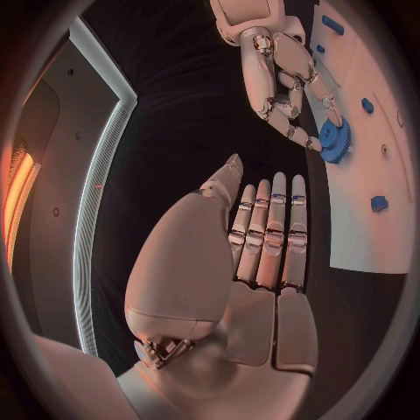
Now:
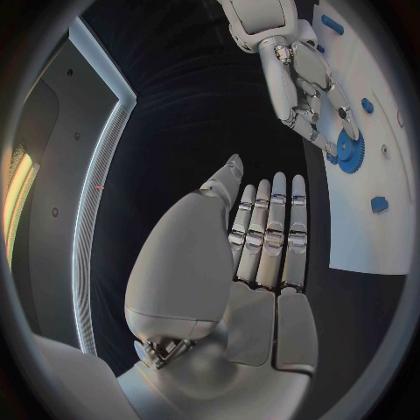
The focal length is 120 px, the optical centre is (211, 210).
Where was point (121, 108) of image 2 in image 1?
[122, 108]
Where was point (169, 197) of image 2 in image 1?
[169, 196]
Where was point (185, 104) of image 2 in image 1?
[185, 104]
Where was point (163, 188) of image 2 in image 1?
[163, 188]
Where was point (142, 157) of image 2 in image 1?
[142, 156]
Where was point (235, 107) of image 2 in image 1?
[236, 107]
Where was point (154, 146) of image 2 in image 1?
[155, 146]
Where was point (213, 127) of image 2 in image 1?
[214, 127]
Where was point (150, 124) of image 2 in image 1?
[151, 124]
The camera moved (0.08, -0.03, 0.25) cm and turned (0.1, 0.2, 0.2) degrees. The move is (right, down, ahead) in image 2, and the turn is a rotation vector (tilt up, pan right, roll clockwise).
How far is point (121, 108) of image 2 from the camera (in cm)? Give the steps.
Same point in image 1: (122, 108)
Lens distortion: too large to triangulate
Depth by eye ≈ 101.3 cm
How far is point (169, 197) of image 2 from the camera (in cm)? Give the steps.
Same point in image 1: (169, 196)
Lens distortion: small
With the camera's turn undone = (169, 196) rotated by (-0.1, -0.2, -0.2) degrees = (168, 196)
Shift in x = 168 − 169 = -1 px, too small to triangulate
Depth by eye ≈ 75.1 cm
